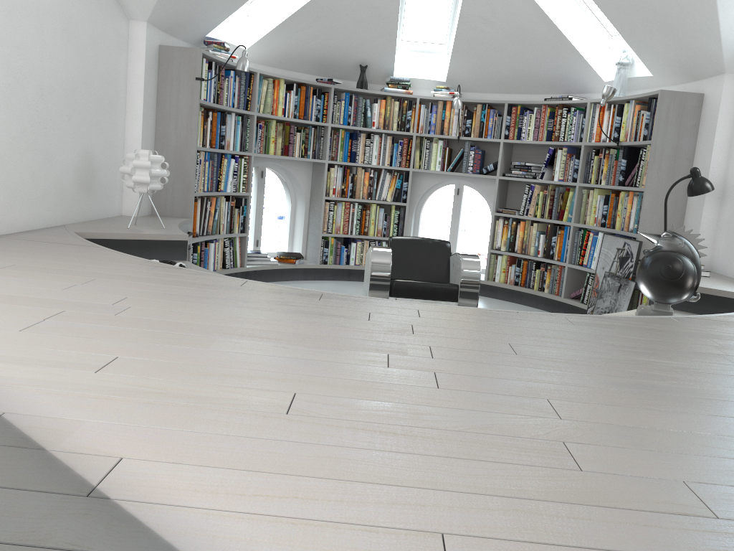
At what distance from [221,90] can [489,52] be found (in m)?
2.70

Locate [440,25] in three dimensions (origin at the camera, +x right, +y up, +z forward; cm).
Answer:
(223, 699, 1926)

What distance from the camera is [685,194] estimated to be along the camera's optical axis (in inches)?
201

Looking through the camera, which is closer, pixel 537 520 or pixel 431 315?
pixel 537 520

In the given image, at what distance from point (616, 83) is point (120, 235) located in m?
4.38

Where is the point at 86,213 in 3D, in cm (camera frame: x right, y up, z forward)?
(-194, 30, 438)

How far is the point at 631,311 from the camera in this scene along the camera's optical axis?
12.6ft

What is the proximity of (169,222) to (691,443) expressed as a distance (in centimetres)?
413

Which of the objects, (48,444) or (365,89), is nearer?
(48,444)

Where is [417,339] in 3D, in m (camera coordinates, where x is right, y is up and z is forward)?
(0.16, -0.27, 2.05)

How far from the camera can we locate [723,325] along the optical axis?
2.77 metres

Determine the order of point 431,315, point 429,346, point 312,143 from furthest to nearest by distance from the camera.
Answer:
point 312,143, point 431,315, point 429,346

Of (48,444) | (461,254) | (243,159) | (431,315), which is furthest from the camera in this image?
(243,159)

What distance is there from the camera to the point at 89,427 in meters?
1.19

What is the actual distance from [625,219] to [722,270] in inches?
38.4

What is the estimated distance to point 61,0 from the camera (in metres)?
3.81

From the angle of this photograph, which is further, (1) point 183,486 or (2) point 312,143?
(2) point 312,143

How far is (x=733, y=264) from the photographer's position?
4588 millimetres

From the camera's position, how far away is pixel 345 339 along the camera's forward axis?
1.97 m

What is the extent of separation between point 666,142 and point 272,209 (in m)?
22.7

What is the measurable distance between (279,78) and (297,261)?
73.1 inches

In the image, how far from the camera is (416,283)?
4.68 metres

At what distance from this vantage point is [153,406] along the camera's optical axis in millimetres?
1319
